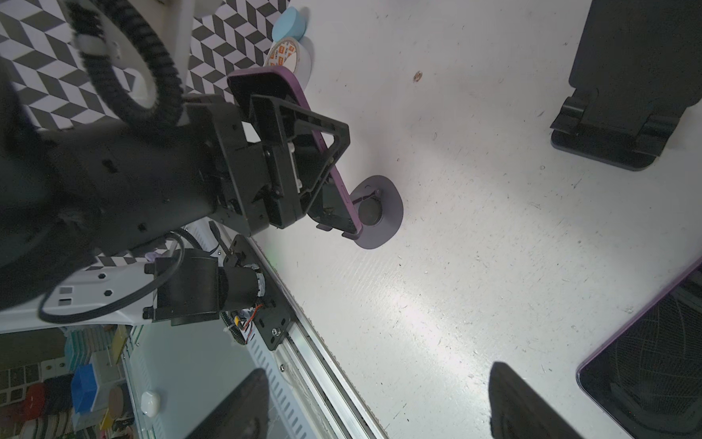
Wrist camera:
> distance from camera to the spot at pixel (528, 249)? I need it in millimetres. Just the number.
223
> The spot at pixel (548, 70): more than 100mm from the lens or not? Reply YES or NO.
YES
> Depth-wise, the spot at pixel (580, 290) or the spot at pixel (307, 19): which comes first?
spot at pixel (580, 290)
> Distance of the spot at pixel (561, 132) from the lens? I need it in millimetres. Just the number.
215
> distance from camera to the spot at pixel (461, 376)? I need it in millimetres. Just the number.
241
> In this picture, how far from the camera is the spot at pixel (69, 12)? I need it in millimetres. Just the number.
121
